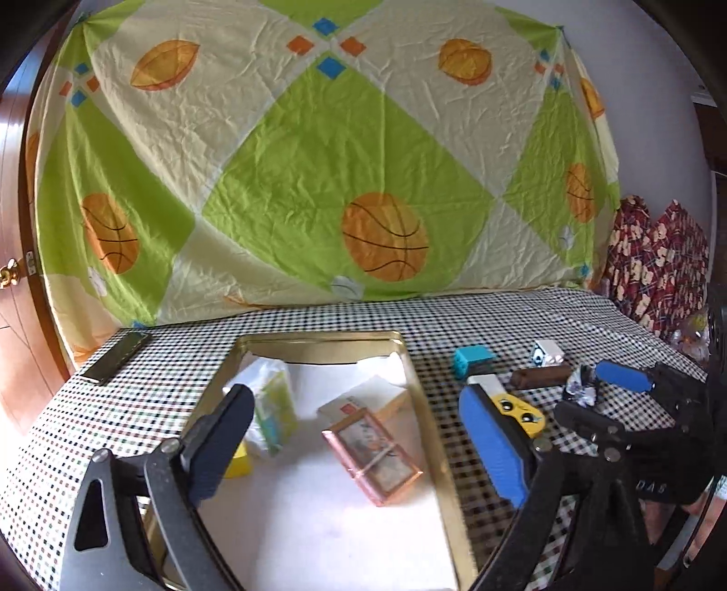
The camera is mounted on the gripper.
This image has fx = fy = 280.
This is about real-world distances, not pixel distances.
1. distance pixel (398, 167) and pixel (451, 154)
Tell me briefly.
Roughly 10.9 cm.
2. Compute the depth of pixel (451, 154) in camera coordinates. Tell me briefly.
41.8 cm from the camera.
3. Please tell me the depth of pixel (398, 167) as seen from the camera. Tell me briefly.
Roughly 41.3 cm from the viewpoint.
